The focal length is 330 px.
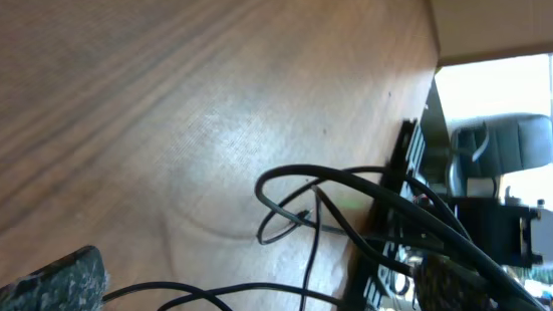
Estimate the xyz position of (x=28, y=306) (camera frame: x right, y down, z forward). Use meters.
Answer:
(-0.050, 0.030, 0.063)

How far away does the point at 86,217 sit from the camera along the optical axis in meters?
0.17

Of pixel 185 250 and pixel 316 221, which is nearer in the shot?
pixel 185 250

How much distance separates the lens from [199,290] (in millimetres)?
227

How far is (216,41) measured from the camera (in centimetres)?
24.4

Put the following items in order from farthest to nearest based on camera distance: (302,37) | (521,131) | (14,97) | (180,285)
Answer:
(521,131), (302,37), (180,285), (14,97)

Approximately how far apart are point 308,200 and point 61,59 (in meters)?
0.25

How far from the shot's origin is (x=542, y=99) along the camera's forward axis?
2222 mm

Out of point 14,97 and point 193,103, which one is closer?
point 14,97

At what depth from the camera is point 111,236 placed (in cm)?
18.2

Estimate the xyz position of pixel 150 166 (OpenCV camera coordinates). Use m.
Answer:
(-0.079, 0.007, 0.201)

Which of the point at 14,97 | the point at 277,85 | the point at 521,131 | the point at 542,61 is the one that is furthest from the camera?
the point at 521,131

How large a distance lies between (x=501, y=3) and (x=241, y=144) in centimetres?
71.9

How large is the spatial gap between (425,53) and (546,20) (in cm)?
24.6

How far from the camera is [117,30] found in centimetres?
18.6

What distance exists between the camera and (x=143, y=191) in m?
0.20

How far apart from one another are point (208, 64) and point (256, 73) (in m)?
0.05

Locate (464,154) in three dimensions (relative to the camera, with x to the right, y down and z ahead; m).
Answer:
(1.345, -0.004, 2.361)

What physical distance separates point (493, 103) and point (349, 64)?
2.48m

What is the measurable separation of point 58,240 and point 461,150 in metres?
2.64

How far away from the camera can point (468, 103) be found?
246.8 cm

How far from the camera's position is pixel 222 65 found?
0.818 ft

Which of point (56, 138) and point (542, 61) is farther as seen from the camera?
point (542, 61)
